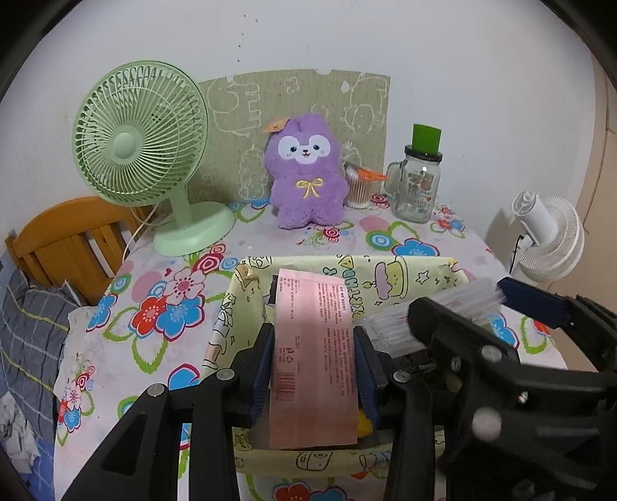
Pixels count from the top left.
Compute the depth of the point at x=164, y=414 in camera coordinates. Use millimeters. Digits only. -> 54
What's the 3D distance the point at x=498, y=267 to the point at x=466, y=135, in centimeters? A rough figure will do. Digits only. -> 35
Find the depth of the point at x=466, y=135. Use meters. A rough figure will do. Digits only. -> 0.43
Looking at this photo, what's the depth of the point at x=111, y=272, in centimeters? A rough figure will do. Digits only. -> 56
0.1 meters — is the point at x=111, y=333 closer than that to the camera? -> no
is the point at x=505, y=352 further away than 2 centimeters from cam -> yes
